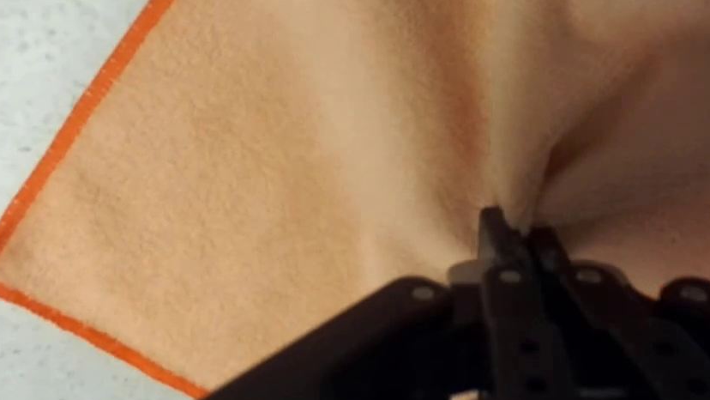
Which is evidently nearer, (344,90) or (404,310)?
(404,310)

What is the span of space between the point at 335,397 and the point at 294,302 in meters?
0.127

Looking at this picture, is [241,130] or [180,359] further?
[180,359]

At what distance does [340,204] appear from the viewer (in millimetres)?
206

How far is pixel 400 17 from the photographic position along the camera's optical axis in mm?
170

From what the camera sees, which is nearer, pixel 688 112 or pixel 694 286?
pixel 694 286

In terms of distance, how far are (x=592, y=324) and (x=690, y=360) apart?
1.8 cm

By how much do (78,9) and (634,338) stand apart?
17.1 centimetres

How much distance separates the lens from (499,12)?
0.549ft

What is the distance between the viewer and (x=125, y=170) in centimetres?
20.6

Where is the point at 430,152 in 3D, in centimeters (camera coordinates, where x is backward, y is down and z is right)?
(-17.9, -1.4, 2.2)

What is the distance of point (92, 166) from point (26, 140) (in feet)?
0.068

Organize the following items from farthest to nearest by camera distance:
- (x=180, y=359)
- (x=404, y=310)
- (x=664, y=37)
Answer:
(x=180, y=359) > (x=664, y=37) > (x=404, y=310)

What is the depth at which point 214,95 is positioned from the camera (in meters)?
0.195

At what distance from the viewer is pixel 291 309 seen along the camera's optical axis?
0.225m

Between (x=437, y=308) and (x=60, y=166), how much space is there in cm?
14.5

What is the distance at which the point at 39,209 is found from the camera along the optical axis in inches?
8.41

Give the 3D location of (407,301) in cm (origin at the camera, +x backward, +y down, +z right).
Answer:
(-11.8, 1.9, 1.0)

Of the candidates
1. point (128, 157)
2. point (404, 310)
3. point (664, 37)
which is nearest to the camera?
point (404, 310)

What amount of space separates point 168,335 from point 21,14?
4.59 inches

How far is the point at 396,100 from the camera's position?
0.176 m

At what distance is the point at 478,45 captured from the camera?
172mm

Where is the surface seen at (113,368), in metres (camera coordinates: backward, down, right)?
(-0.245, 0.063, -0.090)
